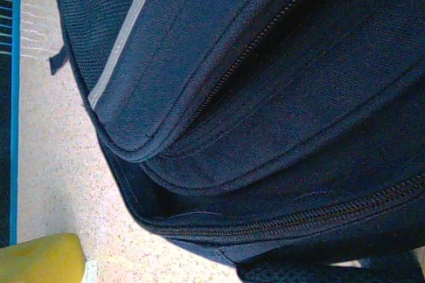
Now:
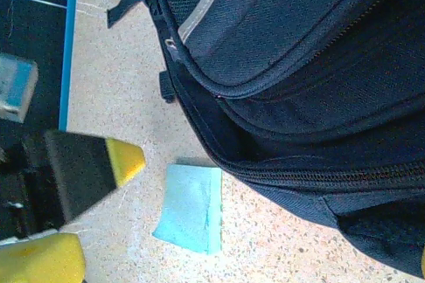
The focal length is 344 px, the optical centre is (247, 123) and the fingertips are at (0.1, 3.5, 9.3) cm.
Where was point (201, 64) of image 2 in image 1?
[107, 129]
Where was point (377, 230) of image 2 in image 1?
[267, 274]
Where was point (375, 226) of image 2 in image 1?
[266, 271]
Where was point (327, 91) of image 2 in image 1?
[219, 149]
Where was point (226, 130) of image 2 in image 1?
[146, 188]
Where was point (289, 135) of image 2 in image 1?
[194, 190]
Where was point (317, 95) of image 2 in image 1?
[213, 152]
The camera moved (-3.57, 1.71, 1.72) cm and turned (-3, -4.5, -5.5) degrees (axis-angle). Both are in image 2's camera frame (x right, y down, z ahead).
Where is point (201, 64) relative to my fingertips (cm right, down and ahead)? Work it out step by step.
Match in image 1: (107, 129)
Lens distortion: small
With the camera's turn undone = (107, 129) rotated by (3, 4.5, 5.5) degrees = (138, 99)
Shift in x = 138 − 201 = -63 px
Pixels from centre = 138 − 247 = -109 px
Depth = (focal length × move right − pixels from centre × move ahead) ÷ shift = (344 × (-3.57) − (-109) × 1.72) ÷ (-63) = (-1228.08 − (-187.48)) ÷ (-63) = -1040.6 ÷ (-63) = 16.5 cm
Right of the camera = (x − centre x) × depth ÷ focal length = (201 − 247) × 16.5 ÷ 344 = -2.2 cm
Down from the camera = (y − centre y) × depth ÷ focal length = (64 − 123) × 16.5 ÷ 344 = -2.8 cm
From the fingertips = (right, down, depth) − fingertips = (-2.2, -2.8, 16.5) − (0.1, 3.5, 9.3) = (-2.3, -6.3, 7.2) cm
Between the fingers? no
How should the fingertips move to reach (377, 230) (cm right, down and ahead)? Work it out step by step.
Match in image 1: (267, 274)
Lens distortion: small
With the camera's turn undone = (267, 274) rotated by (3, 4.5, 5.5) degrees = (280, 256)
Shift in x = 280 − 377 = -97 px
Pixels from centre = 280 − 247 = 33 px
Depth = (focal length × move right − pixels from centre × move ahead) ÷ shift = (344 × (-3.57) − 33 × 1.72) ÷ (-97) = (-1228.08 − 56.76) ÷ (-97) = -1284.84 ÷ (-97) = 13.2 cm
Right of the camera = (x − centre x) × depth ÷ focal length = (377 − 247) × 13.2 ÷ 344 = 5.0 cm
Down from the camera = (y − centre y) × depth ÷ focal length = (230 − 123) × 13.2 ÷ 344 = 4.1 cm
From the fingertips = (right, down, depth) − fingertips = (5.0, 4.1, 13.2) − (0.1, 3.5, 9.3) = (4.9, 0.6, 3.9) cm
Between the fingers? no
